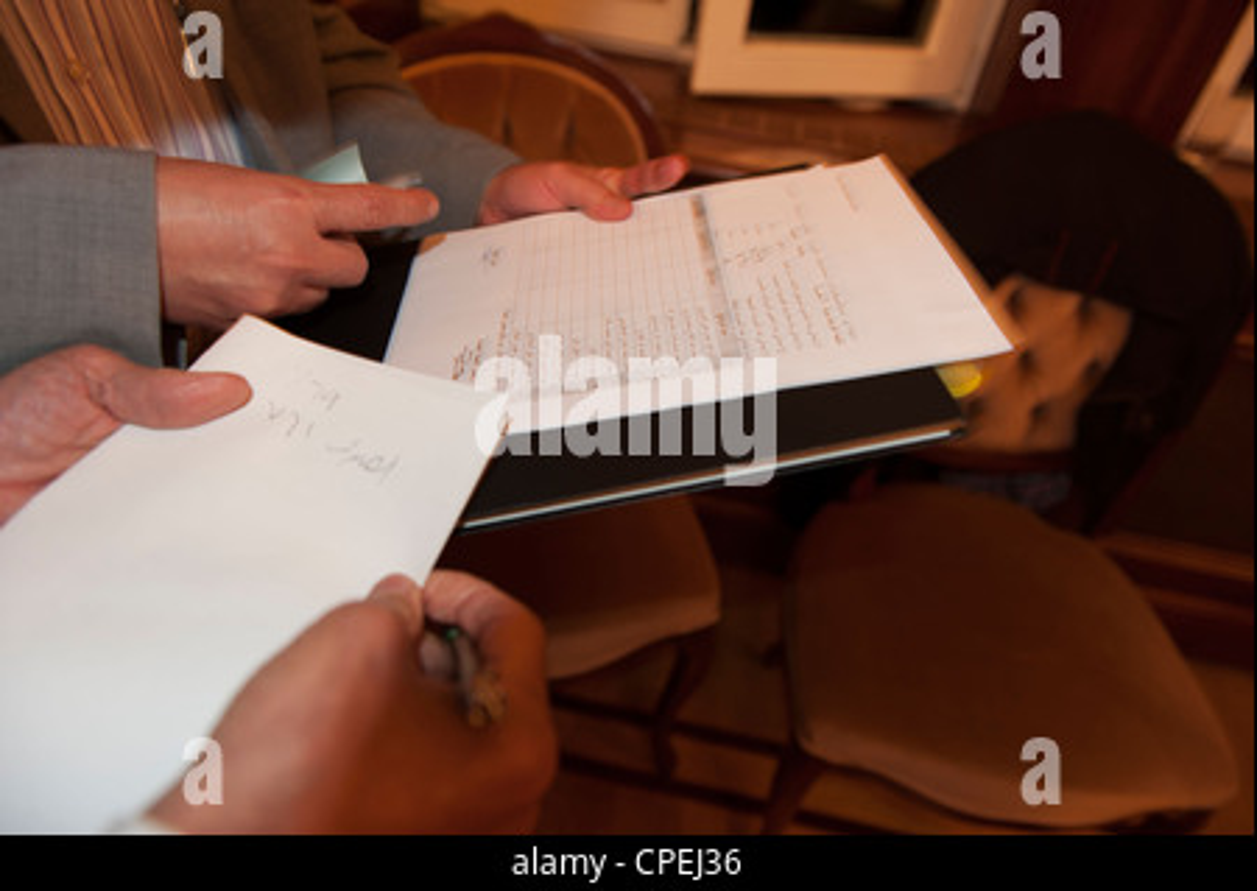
> What's the camera depth reading for the handwritten note at (702, 289) (mm)?
420 mm
> who is bigger, the black binder at (655, 473) or the beige chair cushion at (993, 666)?
the beige chair cushion
> Is the beige chair cushion at (993, 666) farther from the camera than the pen at (473, 677), or is it the other way around?
the beige chair cushion
> What's the length of the vector from the wooden chair at (532, 93) to the black binder at (655, 473) (mm)?
581 mm
> How far is the wooden chair at (532, 93) from me, looking through this camera (mm)?
796 mm
